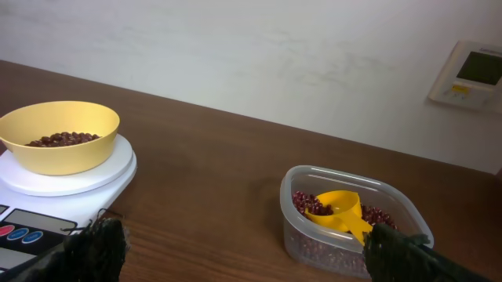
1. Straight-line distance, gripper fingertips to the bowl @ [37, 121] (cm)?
roughly 36.0 centimeters
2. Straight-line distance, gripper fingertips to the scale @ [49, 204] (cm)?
roughly 27.7 centimeters
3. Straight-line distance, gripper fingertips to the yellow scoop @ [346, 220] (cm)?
roughly 20.1 centimeters
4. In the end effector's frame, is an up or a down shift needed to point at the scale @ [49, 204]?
down
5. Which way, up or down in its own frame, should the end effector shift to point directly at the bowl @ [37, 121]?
down
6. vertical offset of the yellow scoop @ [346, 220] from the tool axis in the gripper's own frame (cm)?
down: 11.3 centimeters
